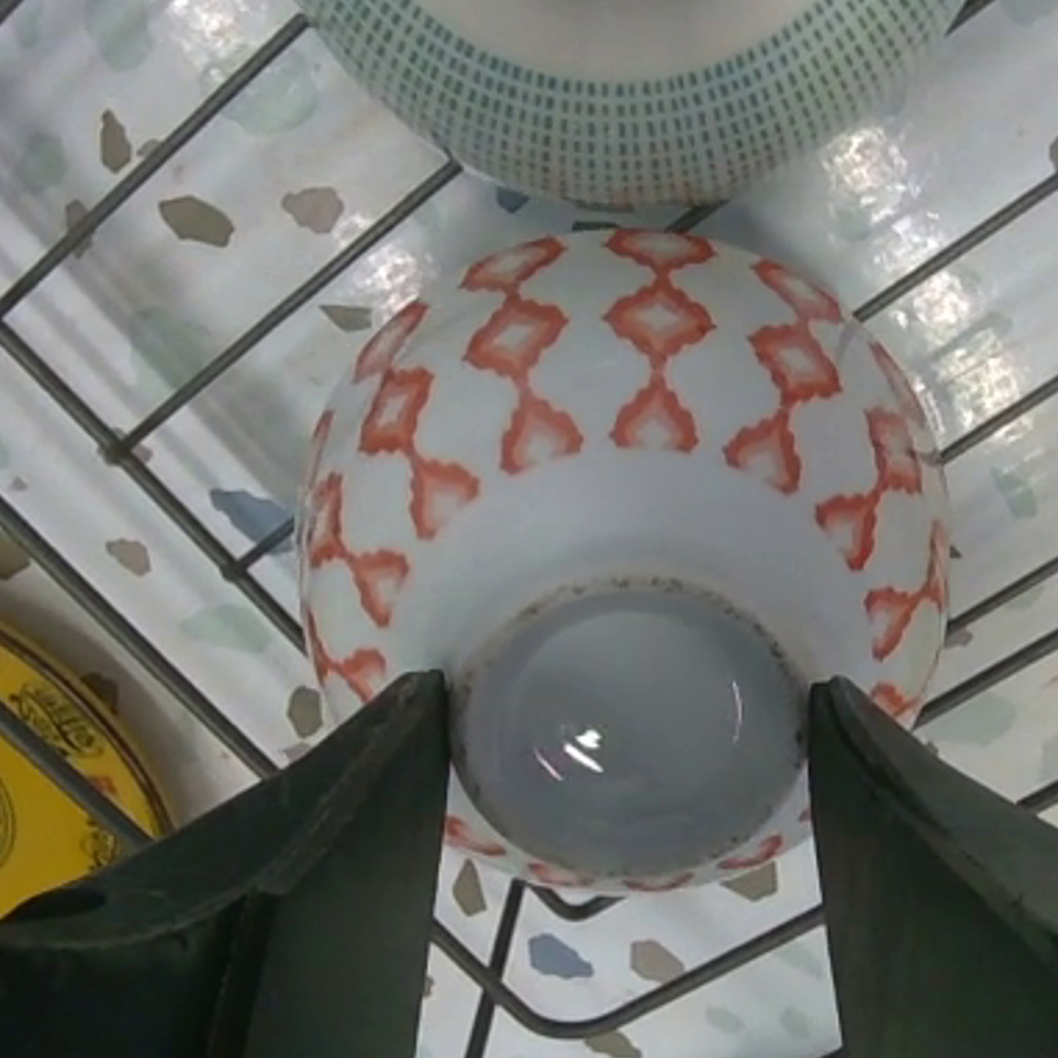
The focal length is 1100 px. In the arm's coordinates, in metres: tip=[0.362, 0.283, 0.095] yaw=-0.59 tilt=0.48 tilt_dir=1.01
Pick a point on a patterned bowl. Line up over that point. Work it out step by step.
Patterned bowl: at (626, 490)
Going straight down, the gripper lands at: (628, 695)
Gap right in the picture ≈ 0.000 m
Gap up in the picture ≈ 0.027 m
Picture right, in the arm's axes = (cos(yaw), sin(yaw)) = (cos(-0.59), sin(-0.59)) = (0.831, -0.556)
Picture up, in the arm's axes = (-sin(yaw), cos(yaw)) = (0.556, 0.831)
Move = gap right * picture right + gap up * picture up = 0.000 * (0.831, -0.556) + 0.027 * (0.556, 0.831) = (0.015, 0.022) m
New position = tip + move = (0.362, 0.283) + (0.015, 0.022) = (0.377, 0.305) m
Distance to move = sqrt(0.015^2 + 0.022^2) = 0.027 m
Lined up already (within 0.02 m)? 0.027 >= 0.02, so no
